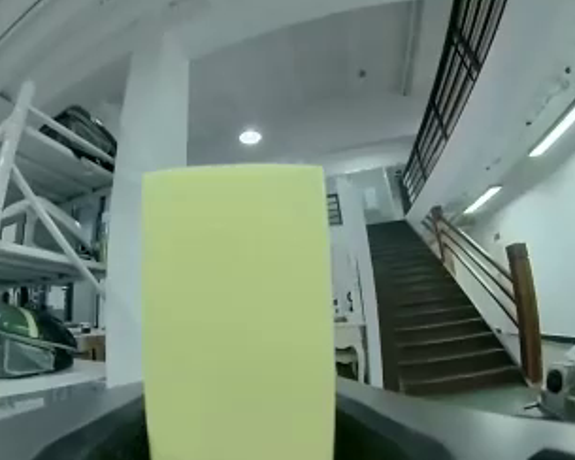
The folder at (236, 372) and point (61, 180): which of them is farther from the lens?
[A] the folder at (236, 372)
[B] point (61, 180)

B

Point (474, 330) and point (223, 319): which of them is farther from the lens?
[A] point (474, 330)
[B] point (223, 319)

A

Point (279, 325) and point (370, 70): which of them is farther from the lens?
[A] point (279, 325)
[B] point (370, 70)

B

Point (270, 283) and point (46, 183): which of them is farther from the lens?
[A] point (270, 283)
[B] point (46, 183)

B

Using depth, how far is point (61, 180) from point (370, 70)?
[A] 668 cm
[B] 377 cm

A

